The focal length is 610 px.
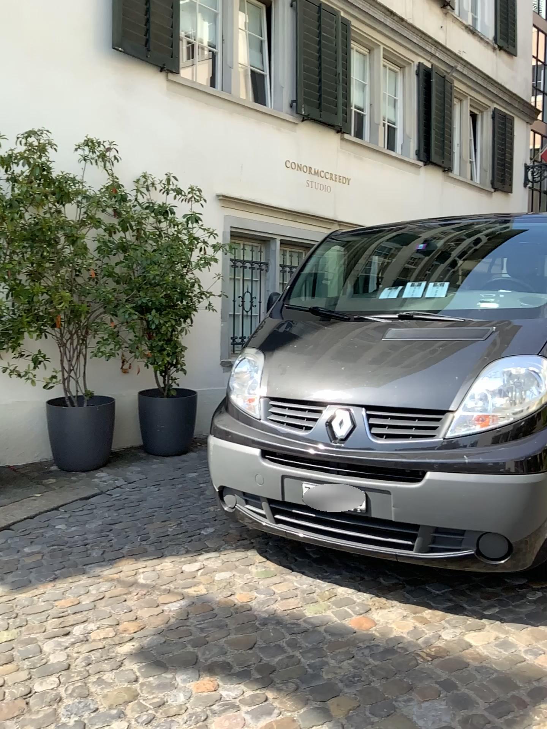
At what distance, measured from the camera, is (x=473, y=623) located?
2.55 m

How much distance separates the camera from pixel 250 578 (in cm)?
297

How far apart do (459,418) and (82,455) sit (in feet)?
10.7

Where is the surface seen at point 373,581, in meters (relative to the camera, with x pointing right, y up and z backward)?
(0.49, -1.08, -2.99)

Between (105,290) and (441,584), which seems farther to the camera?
(105,290)

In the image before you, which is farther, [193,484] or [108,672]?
[193,484]

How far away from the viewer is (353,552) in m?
3.22

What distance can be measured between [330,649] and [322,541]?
87cm

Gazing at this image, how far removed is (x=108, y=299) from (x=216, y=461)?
2.05 meters

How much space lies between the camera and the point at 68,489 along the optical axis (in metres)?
4.36

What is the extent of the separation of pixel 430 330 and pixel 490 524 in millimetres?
959

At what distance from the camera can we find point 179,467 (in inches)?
195

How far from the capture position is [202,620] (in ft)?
8.41

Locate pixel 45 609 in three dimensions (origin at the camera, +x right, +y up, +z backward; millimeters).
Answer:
(-1013, -1093, -2682)

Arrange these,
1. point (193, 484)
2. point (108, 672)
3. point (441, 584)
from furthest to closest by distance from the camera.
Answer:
1. point (193, 484)
2. point (441, 584)
3. point (108, 672)

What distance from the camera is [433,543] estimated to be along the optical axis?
2986 mm

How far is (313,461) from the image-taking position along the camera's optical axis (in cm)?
274

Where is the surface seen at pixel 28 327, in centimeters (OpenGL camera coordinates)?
(-177, 25, -436)

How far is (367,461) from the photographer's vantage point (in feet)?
8.61

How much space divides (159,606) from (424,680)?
1174 mm

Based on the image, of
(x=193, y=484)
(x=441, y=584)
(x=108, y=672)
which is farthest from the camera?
(x=193, y=484)

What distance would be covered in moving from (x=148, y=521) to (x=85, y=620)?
1.18 m
